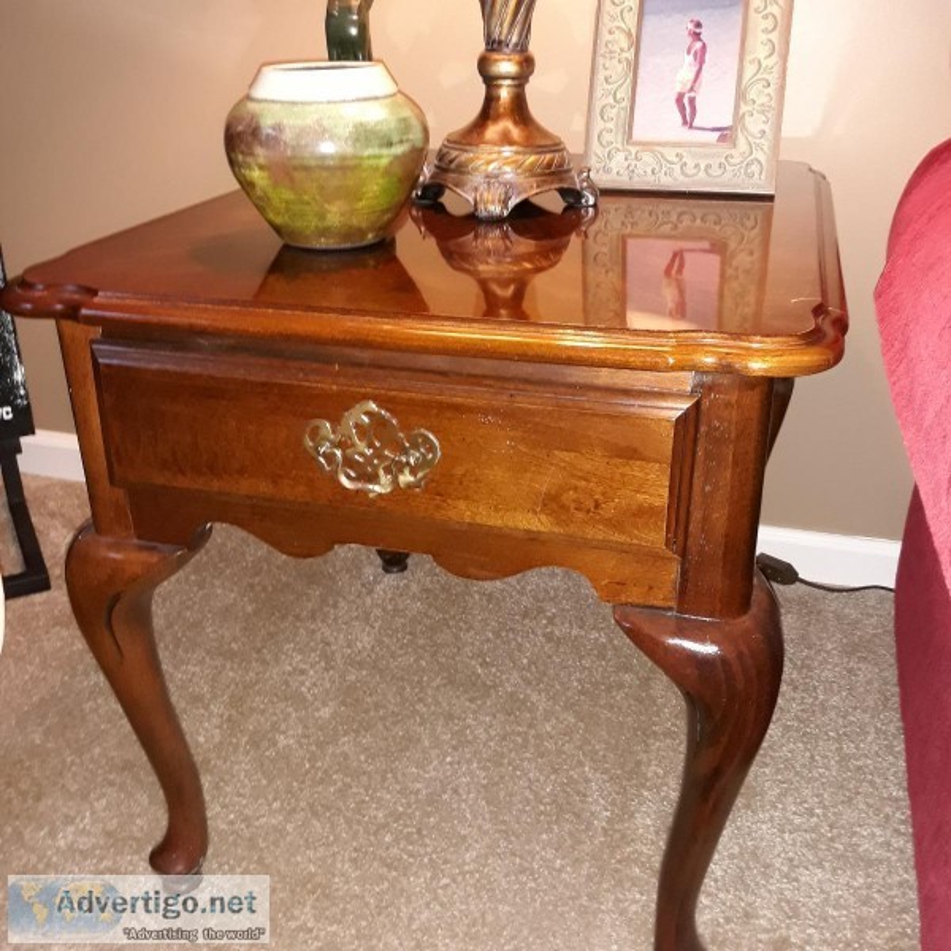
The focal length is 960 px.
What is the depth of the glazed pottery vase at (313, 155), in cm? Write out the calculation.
Endpoints: (223, 142), (429, 142)
Physical span ≈ 15.6 cm
Span in the image = 429 - 223 = 206 px
Depth = focal length * physical span / span in the image = 960 * 15.6 / 206 = 72.7 cm
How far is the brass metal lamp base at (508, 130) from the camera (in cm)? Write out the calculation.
Endpoints: (415, 194), (597, 194)
Physical span ≈ 16.9 cm
Span in the image = 597 - 415 = 182 px
Depth = focal length * physical span / span in the image = 960 * 16.9 / 182 = 89.1 cm
